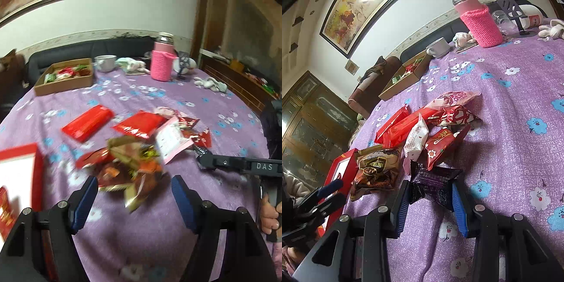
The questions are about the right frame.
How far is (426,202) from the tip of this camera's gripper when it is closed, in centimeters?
2.0

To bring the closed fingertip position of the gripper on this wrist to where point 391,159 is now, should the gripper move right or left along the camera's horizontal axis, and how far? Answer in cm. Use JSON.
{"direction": "left", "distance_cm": 5.1}

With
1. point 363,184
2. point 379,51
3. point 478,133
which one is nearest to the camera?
point 478,133

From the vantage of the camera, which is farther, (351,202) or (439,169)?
(351,202)

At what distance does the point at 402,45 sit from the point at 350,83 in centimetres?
160.9

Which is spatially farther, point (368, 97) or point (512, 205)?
point (368, 97)

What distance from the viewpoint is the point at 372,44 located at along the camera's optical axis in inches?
61.76

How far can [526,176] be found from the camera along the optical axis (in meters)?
0.08

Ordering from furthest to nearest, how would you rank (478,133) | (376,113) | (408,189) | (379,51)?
(379,51) > (376,113) > (478,133) > (408,189)

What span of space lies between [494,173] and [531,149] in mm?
41

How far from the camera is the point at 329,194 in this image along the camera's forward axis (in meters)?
0.18

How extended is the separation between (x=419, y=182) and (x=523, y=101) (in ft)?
0.48

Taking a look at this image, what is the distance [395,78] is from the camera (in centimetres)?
53.1

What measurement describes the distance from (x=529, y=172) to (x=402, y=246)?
14.4 centimetres

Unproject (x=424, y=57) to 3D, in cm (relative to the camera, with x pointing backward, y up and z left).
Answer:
(-44.6, 32.6, -0.3)

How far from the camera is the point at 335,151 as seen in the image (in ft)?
8.73

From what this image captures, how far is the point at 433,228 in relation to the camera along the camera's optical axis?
0.10 metres

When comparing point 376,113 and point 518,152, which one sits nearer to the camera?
point 518,152

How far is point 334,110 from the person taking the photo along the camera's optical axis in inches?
107.05

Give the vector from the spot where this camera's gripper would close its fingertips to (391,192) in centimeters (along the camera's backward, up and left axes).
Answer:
(-5.1, -2.9, 5.2)

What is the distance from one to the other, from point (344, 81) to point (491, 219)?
3285mm

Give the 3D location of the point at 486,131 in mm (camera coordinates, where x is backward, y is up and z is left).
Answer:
(-133, 11, -68)

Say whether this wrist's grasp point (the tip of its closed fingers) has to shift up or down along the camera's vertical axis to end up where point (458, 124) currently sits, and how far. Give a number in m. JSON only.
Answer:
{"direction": "up", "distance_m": 0.064}

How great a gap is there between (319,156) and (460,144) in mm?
3255

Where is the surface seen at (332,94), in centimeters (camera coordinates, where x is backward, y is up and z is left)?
(-268.5, 121.5, 231.8)

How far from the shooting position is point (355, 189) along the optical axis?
15.9 cm

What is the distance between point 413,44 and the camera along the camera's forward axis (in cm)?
138.8
